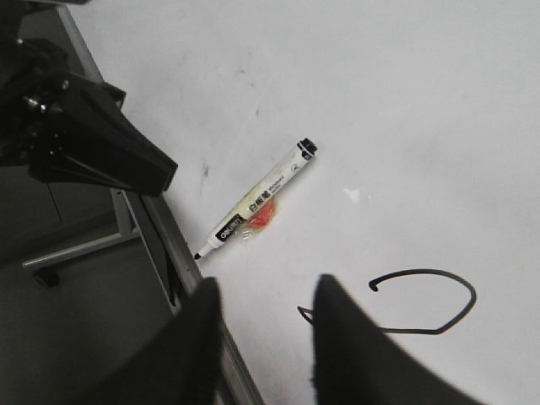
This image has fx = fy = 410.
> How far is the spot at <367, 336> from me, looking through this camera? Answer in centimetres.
approx. 8.1 cm
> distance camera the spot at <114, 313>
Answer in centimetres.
approx. 123.3 cm
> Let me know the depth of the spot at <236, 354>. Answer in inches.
approx. 12.7 in
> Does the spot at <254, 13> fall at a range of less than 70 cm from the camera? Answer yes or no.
yes
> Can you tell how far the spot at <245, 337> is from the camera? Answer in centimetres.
approx. 32.1 cm
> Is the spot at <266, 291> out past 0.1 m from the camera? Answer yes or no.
yes
